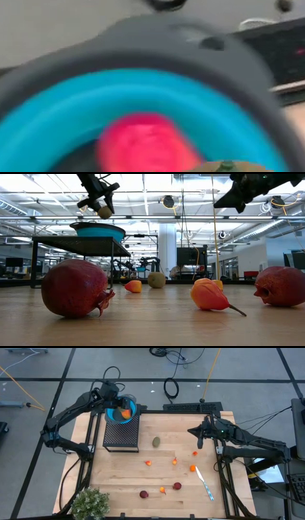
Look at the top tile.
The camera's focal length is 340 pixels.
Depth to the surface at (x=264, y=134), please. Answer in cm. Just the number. 19.3
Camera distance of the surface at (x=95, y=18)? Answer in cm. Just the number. 152.1
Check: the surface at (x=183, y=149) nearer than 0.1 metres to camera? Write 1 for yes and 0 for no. 0
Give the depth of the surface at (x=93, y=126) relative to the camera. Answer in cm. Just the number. 22.1
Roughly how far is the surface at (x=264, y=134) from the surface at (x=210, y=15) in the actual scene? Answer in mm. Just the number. 1476
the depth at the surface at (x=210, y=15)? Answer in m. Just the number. 1.610
